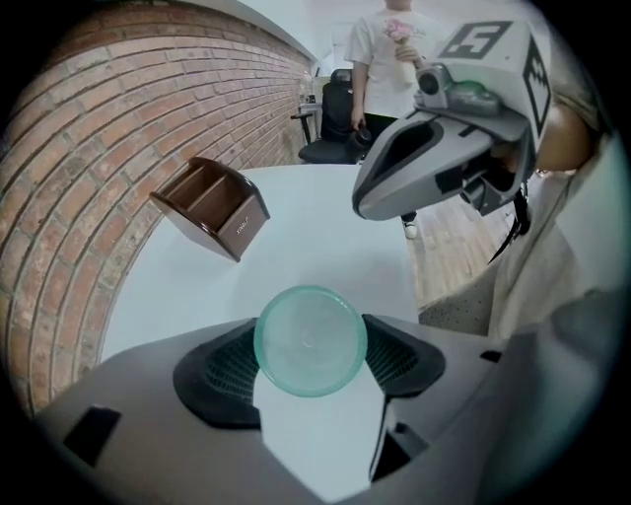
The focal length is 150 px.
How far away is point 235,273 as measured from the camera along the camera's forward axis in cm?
20.4

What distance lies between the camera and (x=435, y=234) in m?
1.010

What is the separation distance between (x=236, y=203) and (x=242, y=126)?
2.230ft

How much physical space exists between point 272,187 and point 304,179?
0.074 metres

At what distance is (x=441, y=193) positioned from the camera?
0.254 feet

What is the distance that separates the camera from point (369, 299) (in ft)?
0.550

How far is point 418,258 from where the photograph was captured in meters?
0.918

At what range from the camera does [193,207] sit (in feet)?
0.534

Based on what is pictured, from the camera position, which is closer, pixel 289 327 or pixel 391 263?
pixel 289 327

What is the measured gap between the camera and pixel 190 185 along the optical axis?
0.180 metres

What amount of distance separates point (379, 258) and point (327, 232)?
0.284 ft

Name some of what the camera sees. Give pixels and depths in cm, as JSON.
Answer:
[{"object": "pale green cup", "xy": [310, 339], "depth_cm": 5.9}]

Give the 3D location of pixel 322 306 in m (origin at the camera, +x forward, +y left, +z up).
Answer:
(0.068, -0.005, -0.028)

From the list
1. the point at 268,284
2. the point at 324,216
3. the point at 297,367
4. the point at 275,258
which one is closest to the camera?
the point at 297,367

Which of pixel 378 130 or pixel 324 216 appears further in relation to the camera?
pixel 378 130

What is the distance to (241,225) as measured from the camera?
0.204 meters

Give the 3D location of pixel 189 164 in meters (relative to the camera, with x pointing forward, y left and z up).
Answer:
(0.200, 0.222, 0.152)

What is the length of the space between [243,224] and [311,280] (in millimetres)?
128
